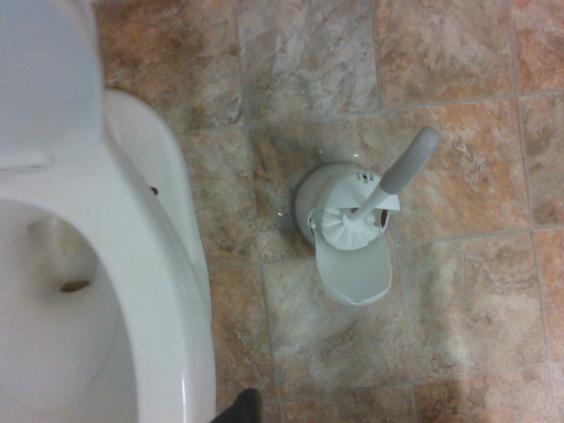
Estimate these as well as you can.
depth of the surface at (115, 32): 30.6 inches.
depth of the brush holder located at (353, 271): 25.4 inches.
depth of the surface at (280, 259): 30.5 inches.
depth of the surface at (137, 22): 30.6 inches.
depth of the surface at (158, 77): 30.5 inches.
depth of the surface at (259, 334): 30.3 inches.
